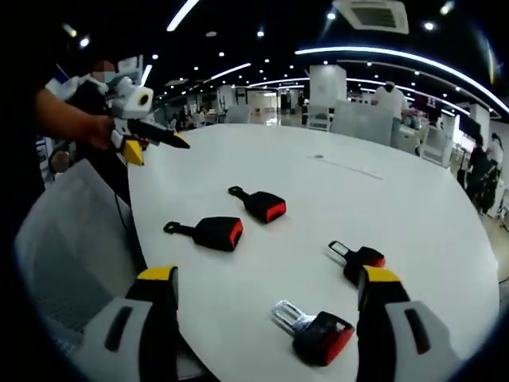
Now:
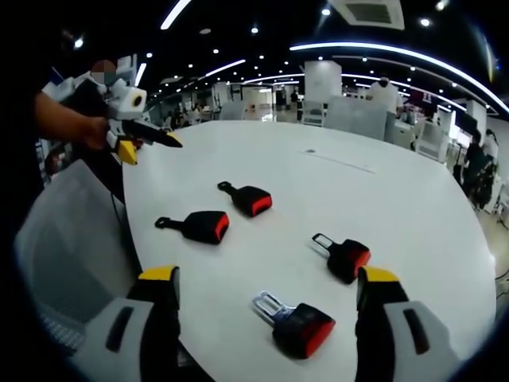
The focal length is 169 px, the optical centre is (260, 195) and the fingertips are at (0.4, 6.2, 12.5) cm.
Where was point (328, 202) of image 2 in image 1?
[339, 208]
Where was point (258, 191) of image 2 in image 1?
[272, 197]
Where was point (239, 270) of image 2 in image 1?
[256, 279]
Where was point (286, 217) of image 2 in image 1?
[300, 224]
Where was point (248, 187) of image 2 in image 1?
[261, 193]
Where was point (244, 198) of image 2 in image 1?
[257, 204]
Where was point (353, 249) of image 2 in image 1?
[369, 256]
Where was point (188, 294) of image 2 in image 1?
[201, 303]
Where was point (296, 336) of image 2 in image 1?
[316, 345]
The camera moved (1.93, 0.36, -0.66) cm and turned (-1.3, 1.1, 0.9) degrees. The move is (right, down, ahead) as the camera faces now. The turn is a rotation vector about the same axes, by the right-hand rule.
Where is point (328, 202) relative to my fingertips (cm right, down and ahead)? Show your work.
In image 1: (339, 208)
Lens distortion: small
Without the rotation = (339, 208) rotated by (1.3, -1.1, -0.9) degrees = (335, 203)
Disparity in x = 335 - 328 = 7 px, too small to triangulate
Depth by eye ≈ 32.6 cm
Right of the camera ≈ 13.8 cm
Down from the camera ≈ 1.4 cm
Offset = (right, down, depth) - fingertips = (13.8, 1.4, 32.6) - (0.4, 6.2, 12.5) = (13.4, -4.8, 20.1) cm
Between the fingers? no
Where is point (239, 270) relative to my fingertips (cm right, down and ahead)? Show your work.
In image 1: (256, 279)
Lens distortion: too large to triangulate
Depth by eye ≈ 20.7 cm
Right of the camera ≈ -2.8 cm
Down from the camera ≈ 9.9 cm
Offset = (right, down, depth) - fingertips = (-2.8, 9.9, 20.7) - (0.4, 6.2, 12.5) = (-3.2, 3.7, 8.2) cm
Between the fingers? no
